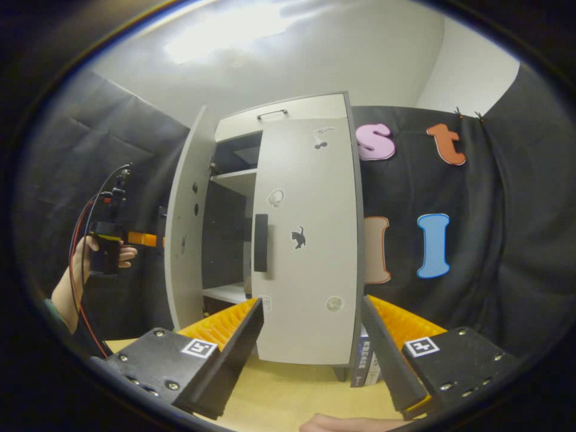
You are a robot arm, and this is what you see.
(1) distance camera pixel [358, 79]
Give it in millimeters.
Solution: 1439 millimeters
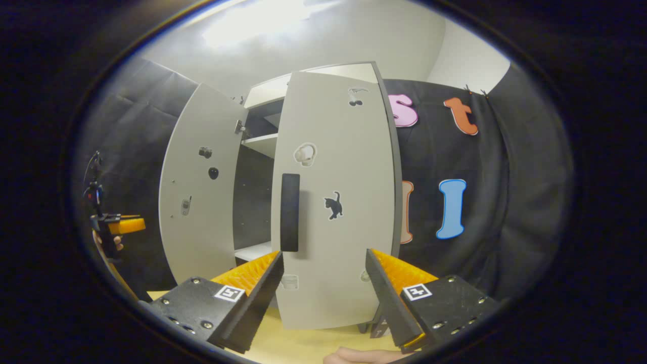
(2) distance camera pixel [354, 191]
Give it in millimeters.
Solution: 328 millimeters
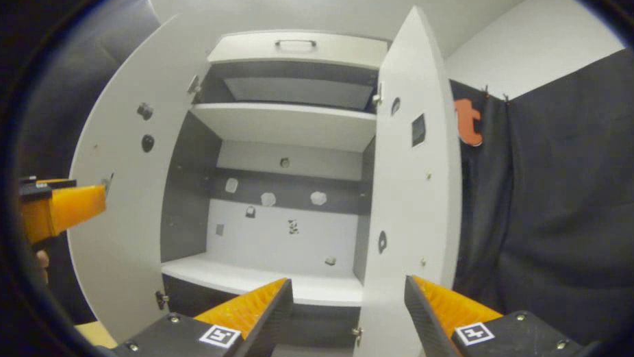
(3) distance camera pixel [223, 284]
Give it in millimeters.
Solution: 391 millimeters
